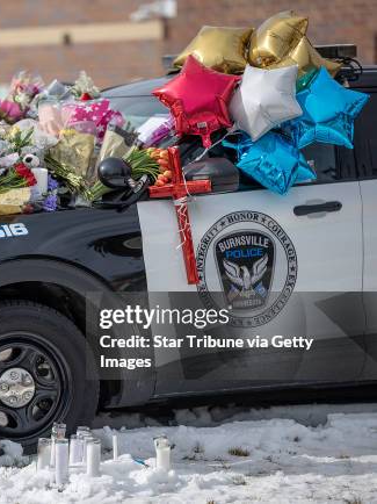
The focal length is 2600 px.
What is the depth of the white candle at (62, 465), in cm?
1057.8
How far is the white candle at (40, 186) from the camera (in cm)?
1238.3
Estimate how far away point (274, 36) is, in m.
13.344
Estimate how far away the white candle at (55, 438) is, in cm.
1077.3
